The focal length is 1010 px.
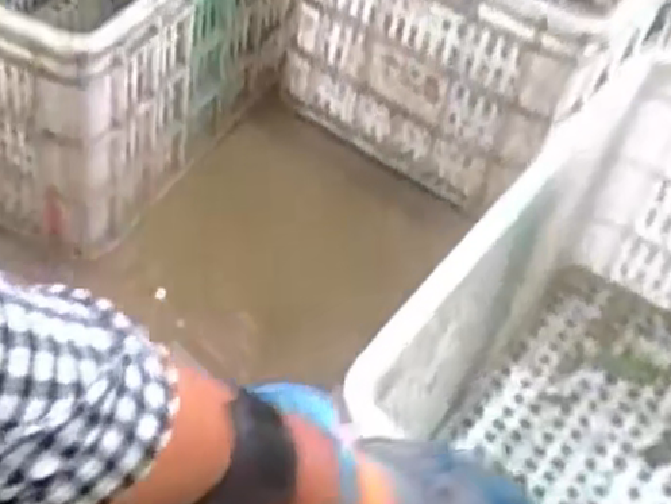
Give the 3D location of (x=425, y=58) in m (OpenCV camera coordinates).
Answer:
(0.088, -0.193, 1.023)

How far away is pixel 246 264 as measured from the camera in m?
1.10

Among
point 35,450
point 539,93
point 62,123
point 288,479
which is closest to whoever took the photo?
point 35,450

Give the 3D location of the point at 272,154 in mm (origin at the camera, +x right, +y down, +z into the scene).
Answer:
(-73, -110, 1145)

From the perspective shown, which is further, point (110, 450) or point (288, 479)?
point (288, 479)

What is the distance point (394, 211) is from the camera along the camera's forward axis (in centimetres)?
111.7

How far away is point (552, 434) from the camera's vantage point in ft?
3.05

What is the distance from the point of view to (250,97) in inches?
48.52

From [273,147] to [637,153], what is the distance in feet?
1.29

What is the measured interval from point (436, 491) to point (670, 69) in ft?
1.74

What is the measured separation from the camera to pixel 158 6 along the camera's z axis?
33.56 inches

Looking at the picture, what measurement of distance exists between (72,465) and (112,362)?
0.03 metres

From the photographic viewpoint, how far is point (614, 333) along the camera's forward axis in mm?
1009

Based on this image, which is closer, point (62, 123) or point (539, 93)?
point (62, 123)

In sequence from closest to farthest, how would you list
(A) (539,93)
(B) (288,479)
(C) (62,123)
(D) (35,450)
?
(D) (35,450) < (B) (288,479) < (C) (62,123) < (A) (539,93)

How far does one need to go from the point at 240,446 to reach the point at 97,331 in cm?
7.9

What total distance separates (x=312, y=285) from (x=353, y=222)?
84 mm

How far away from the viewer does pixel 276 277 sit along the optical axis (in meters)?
1.10

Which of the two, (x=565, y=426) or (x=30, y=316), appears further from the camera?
(x=565, y=426)

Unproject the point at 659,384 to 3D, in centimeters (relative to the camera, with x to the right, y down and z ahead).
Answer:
(28.5, 11.6, 97.6)

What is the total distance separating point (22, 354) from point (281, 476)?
128 mm

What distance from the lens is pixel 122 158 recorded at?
0.94 m

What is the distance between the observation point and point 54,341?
29.6cm
